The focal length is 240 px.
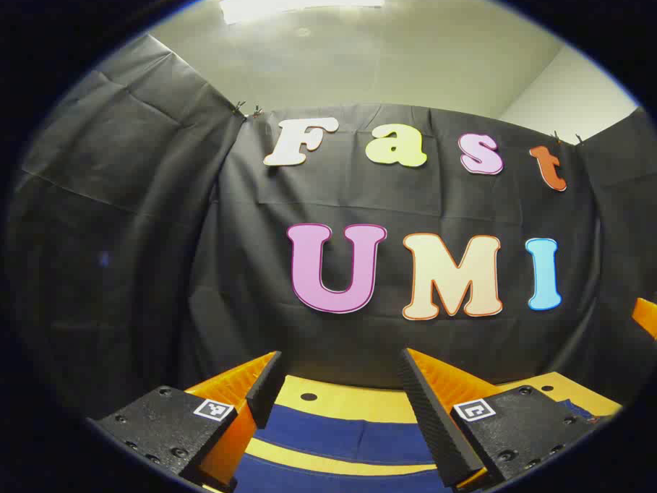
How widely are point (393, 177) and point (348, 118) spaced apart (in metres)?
0.404

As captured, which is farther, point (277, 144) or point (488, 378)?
point (277, 144)

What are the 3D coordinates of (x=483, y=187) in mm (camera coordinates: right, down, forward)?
(575, -258, 698)

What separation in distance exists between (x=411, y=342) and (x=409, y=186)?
60.0cm

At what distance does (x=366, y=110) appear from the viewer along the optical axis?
855 millimetres

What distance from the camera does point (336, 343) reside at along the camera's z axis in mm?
708

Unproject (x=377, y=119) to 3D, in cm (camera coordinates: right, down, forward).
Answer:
(19.7, -61.5, 83.1)

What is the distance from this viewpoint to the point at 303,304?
729 mm

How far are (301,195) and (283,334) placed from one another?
21.70 inches

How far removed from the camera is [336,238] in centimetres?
74.2

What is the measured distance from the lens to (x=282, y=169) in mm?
843

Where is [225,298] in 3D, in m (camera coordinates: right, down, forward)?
(-0.399, 0.224, 0.811)

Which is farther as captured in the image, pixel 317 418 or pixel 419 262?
pixel 419 262

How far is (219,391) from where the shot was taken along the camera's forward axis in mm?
78

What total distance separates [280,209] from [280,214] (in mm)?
24

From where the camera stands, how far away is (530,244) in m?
0.604

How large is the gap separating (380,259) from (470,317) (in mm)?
384

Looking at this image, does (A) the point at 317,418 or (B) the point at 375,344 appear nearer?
(A) the point at 317,418

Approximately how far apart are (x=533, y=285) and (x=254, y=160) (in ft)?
4.061

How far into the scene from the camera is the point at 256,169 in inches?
34.40

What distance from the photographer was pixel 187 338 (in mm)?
776
